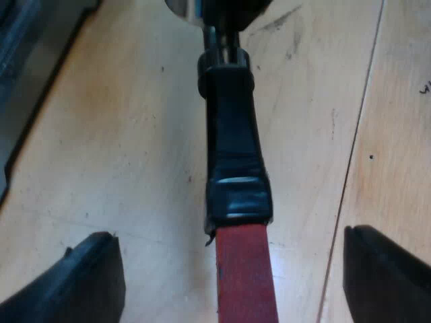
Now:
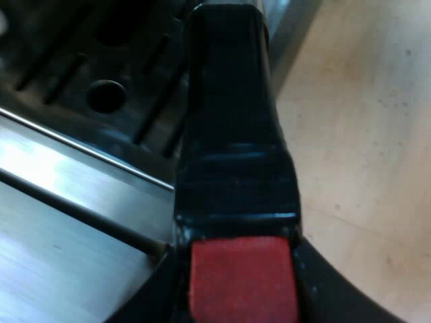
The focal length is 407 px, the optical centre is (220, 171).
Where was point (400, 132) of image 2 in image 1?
[145, 141]
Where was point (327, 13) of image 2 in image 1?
[91, 39]
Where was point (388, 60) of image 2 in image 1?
[142, 77]
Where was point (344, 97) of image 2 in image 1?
[100, 117]
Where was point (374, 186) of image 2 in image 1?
[118, 191]
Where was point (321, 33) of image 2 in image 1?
[84, 59]
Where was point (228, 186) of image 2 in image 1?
moved
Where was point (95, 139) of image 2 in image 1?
out of view
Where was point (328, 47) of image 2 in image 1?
[89, 72]
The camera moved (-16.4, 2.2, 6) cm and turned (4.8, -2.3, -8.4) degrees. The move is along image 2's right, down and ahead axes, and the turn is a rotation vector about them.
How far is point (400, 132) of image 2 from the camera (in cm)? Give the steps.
Match in image 1: (145, 141)
Lens distortion: small
Without the rotation = (145, 141) rotated by (-4.8, 2.3, 8.4) degrees = (165, 166)
Parallax in x = 165 - 400 = -235 px
Pixels from centre = 165 - 220 = -55 px
Depth = (focal length × move right - pixels from centre × move ahead) / parallax = (407 × (-16.4) - (-55) × 6) / (-235) = (-6674.8 - (-330)) / (-235) = -6344.8 / (-235) = 27.0 cm
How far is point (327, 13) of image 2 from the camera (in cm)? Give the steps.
Match in image 1: (91, 39)
Lens distortion: small
Without the rotation = (91, 39) rotated by (-4.8, 2.3, 8.4) degrees = (129, 61)
Parallax in x = 129 - 327 = -198 px
Pixels from centre = 129 - 220 = -91 px
Depth = (focal length × move right - pixels from centre × move ahead) / parallax = (407 × (-16.4) - (-91) × 6) / (-198) = (-6674.8 - (-546)) / (-198) = -6128.8 / (-198) = 31.0 cm
